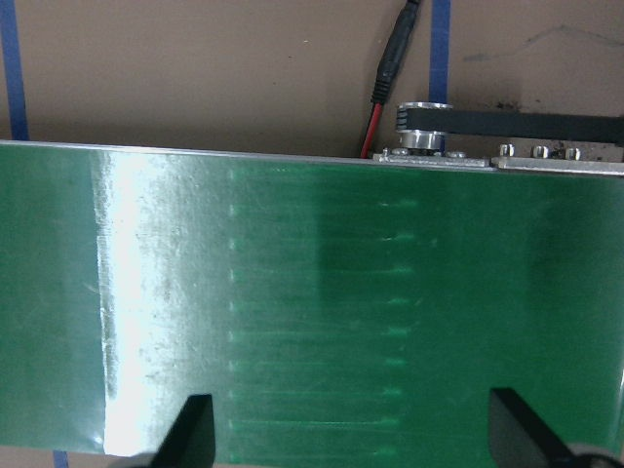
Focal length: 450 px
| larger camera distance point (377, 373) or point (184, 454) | point (377, 373) |
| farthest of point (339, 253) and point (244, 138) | point (244, 138) |
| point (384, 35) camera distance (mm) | 246 |
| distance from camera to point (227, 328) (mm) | 211 |
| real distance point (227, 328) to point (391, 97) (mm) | 152 |
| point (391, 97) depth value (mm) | 251 |
